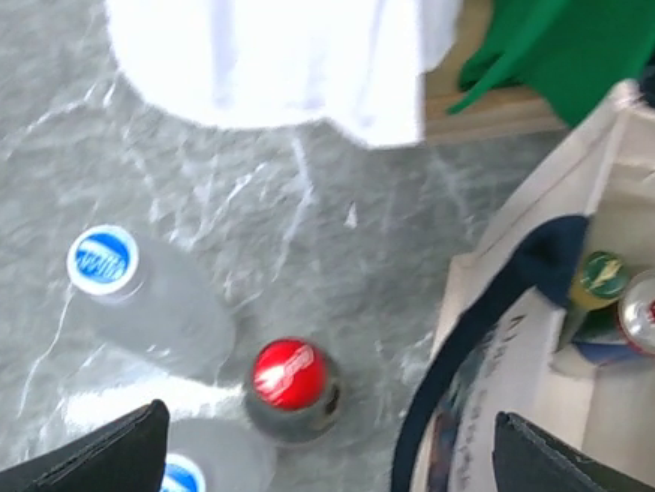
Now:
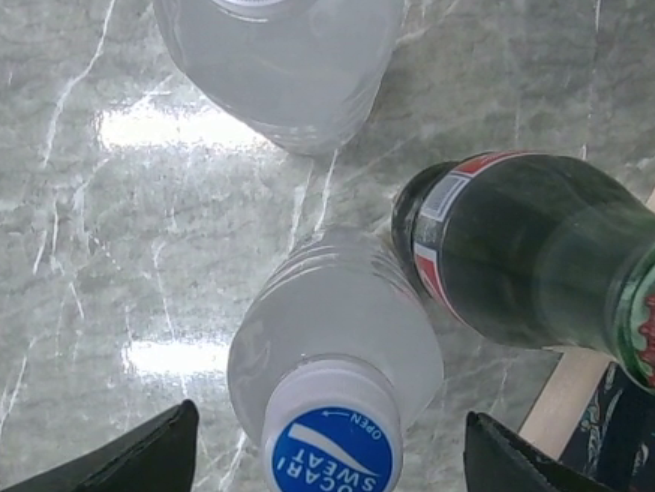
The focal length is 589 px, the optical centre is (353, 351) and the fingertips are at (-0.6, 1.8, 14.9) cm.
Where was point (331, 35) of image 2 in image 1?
[160, 307]
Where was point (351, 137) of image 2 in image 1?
[224, 361]
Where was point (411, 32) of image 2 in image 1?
[252, 295]
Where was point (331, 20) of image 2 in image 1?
[161, 297]
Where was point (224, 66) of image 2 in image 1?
[118, 328]
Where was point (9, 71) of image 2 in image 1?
out of view
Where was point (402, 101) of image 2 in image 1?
[254, 335]
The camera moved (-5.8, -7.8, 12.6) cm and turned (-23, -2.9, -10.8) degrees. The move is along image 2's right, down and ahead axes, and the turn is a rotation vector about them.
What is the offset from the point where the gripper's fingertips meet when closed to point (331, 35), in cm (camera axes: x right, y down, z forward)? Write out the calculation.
Match in image 1: (160, 307)
Lens distortion: small
Without the rotation = (160, 307) rotated by (23, 2.9, 10.8) degrees = (206, 12)
Disparity in x = 206 - 331 = -125 px
Pixels from centre = 206 - 353 = -147 px
Depth = (focal length · move right - pixels from centre · move ahead) / disparity = (589 · (-5.8) - (-147) · 12.6) / (-125) = (-3416.2 - (-1852.2)) / (-125) = -1564 / (-125) = 12.5 cm
Right of the camera = (x - centre x) · depth / focal length = (331 - 353) · 12.5 / 589 = -0.5 cm
Down from the camera = (y - centre y) · depth / focal length = (35 - 351) · 12.5 / 589 = -6.7 cm
Offset = (right, down, depth) - fingertips = (-0.5, -6.7, 12.5) - (-0.6, 1.8, 14.9) = (0.1, -8.5, -2.4) cm
Would closing now pinch that exact spot? no
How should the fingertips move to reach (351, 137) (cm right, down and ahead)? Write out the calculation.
Match in image 1: (224, 361)
Lens distortion: small
Without the rotation = (224, 361) rotated by (23, 2.9, 10.8) degrees = (269, 91)
Disparity in x = 269 - 351 = -82 px
Pixels from centre = 269 - 353 = -84 px
Depth = (focal length · move right - pixels from centre · move ahead) / disparity = (589 · (-5.8) - (-84) · 12.6) / (-82) = (-3416.2 - (-1058.4)) / (-82) = -2357.8 / (-82) = 28.8 cm
Right of the camera = (x - centre x) · depth / focal length = (351 - 353) · 28.8 / 589 = -0.1 cm
Down from the camera = (y - centre y) · depth / focal length = (137 - 351) · 28.8 / 589 = -10.5 cm
Offset = (right, down, depth) - fingertips = (-0.1, -10.5, 28.8) - (-0.6, 1.8, 14.9) = (0.5, -12.3, 13.9) cm
Would closing now pinch that exact spot? no
